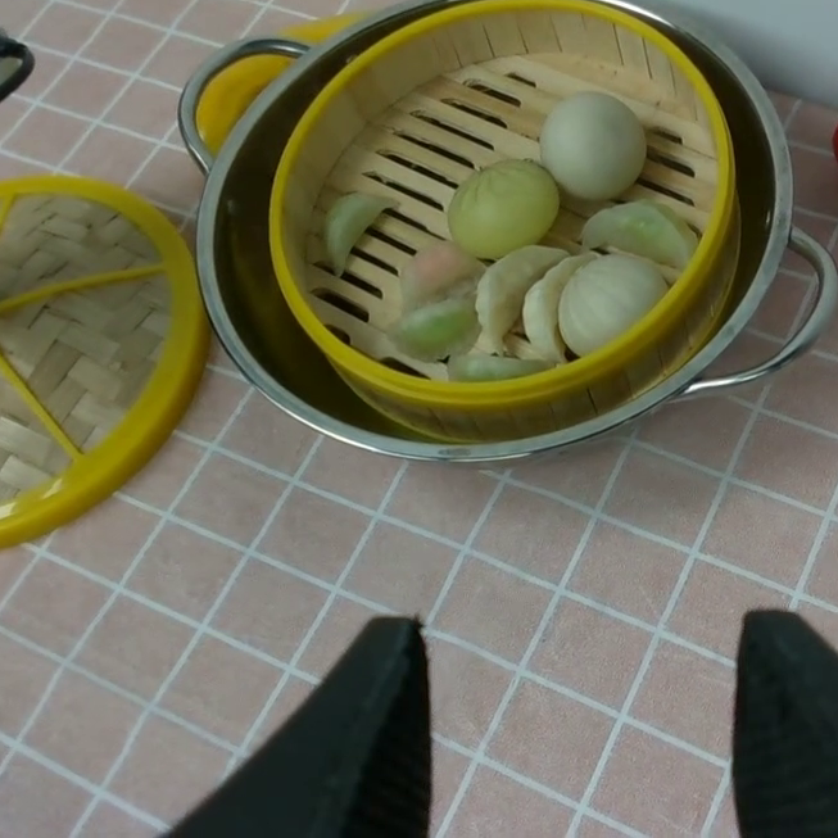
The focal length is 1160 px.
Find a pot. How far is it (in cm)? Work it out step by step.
Position in the image: (271, 348)
Opposite edges: (204, 296), (786, 145)
Span in the image = √((786 - 204)² + (296 - 145)²) = 601 px
Physical span ≈ 27.5 cm
Distance = focal length · physical span / span in the image = 1160 · 27.5 / 601 = 53.1 cm
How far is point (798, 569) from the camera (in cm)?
50.9
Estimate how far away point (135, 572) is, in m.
0.551
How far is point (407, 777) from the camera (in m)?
0.103
